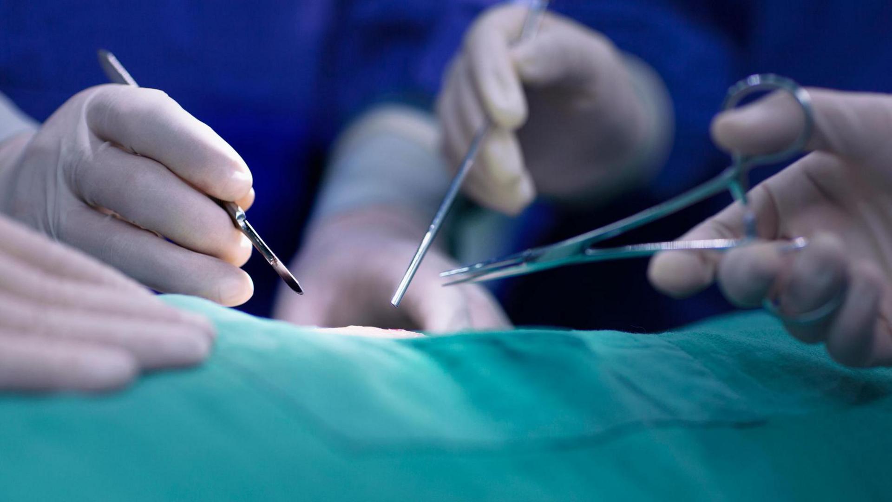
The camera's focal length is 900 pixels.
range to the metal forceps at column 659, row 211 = 338mm
